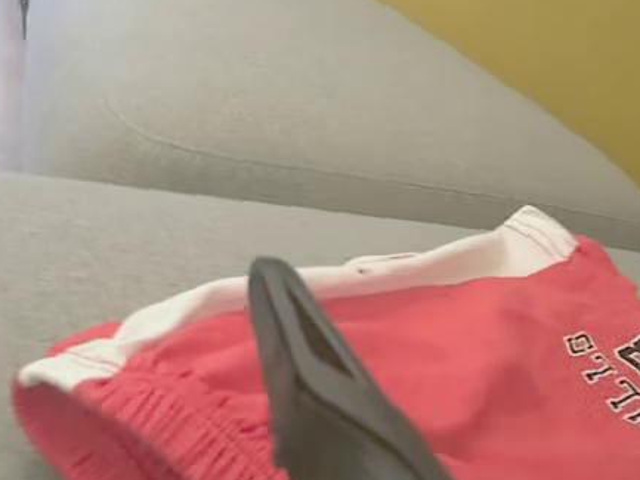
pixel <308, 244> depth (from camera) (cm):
37.3
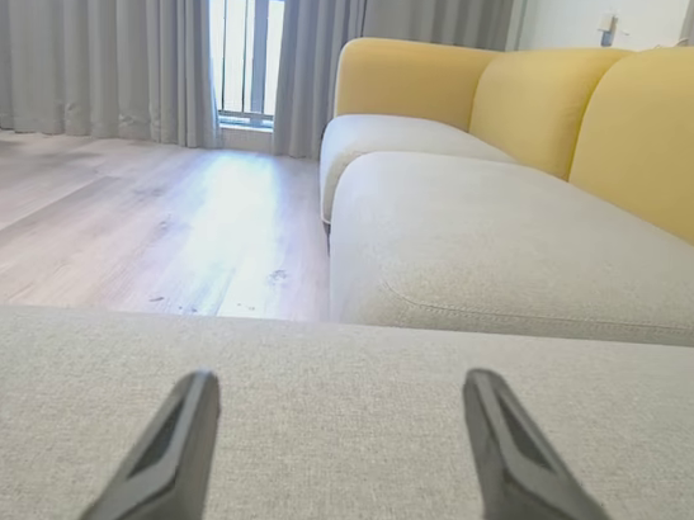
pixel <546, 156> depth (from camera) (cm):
182.8
